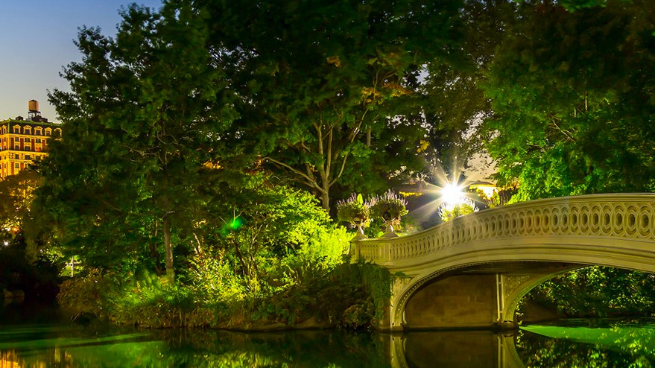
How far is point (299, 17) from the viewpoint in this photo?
25.2 m

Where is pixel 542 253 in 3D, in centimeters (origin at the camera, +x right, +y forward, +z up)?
(361, 1441, -117)

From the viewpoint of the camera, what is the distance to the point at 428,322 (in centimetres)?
2235

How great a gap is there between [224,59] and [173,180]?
453cm

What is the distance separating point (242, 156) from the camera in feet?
83.2

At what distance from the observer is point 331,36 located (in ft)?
82.5

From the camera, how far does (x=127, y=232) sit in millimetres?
26418

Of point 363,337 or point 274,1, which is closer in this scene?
point 363,337

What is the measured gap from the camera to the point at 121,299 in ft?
85.1

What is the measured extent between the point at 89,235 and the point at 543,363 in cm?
1492

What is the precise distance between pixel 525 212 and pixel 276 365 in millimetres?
6128

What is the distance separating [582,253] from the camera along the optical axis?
1310 centimetres

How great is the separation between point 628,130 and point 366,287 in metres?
8.16

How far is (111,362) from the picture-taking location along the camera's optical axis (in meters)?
18.5

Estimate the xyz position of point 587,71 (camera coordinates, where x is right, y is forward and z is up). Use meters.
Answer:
(5.98, 19.76, 2.57)

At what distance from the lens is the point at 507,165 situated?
24158 mm

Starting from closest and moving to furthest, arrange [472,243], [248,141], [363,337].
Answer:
[472,243] → [363,337] → [248,141]

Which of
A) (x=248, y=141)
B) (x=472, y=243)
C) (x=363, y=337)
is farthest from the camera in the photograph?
(x=248, y=141)

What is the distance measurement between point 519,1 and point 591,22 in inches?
378

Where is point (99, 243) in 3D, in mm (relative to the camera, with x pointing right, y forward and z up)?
(-6941, 26445, -1837)

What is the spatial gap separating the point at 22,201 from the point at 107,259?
2479 centimetres

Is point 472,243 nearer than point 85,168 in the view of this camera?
Yes

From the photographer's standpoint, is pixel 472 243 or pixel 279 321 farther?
pixel 279 321
